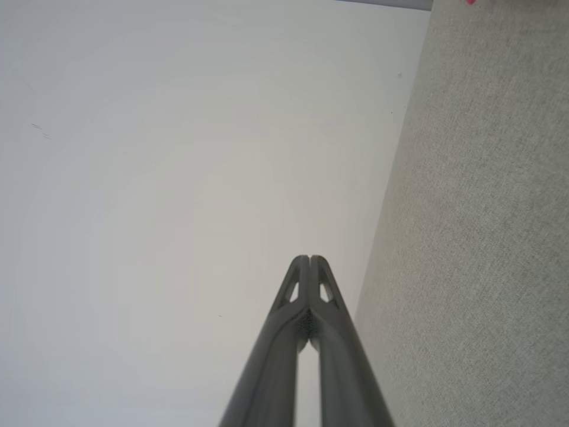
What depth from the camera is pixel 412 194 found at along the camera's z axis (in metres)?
0.276

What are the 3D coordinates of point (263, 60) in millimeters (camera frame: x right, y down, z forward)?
(-36, -268, 537)

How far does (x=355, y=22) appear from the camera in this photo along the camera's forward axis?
51.6 cm

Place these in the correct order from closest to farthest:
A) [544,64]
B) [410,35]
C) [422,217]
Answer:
[544,64], [422,217], [410,35]

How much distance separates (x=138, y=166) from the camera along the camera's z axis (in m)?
0.574

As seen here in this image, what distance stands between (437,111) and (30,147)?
2.185ft

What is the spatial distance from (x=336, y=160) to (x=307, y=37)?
0.219 meters

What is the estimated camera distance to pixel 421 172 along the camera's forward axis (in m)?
0.260

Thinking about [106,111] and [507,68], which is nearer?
[507,68]

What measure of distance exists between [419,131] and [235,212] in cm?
41.9

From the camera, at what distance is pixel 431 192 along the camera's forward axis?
9.36 inches

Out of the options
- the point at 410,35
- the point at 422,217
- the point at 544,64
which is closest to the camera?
the point at 544,64

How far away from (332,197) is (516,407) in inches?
19.97

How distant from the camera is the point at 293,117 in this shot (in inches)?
22.50

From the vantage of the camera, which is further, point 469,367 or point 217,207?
point 217,207

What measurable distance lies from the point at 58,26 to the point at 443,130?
0.604 meters

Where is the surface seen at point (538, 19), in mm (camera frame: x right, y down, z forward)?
(132, -102, 144)

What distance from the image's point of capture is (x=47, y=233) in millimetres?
609

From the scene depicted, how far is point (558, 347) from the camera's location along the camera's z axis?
0.118m

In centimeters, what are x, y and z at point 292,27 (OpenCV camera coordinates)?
(1.5, -31.7, 52.0)

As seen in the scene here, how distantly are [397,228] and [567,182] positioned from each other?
0.613 feet

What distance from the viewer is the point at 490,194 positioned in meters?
0.168

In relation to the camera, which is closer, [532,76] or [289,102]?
[532,76]
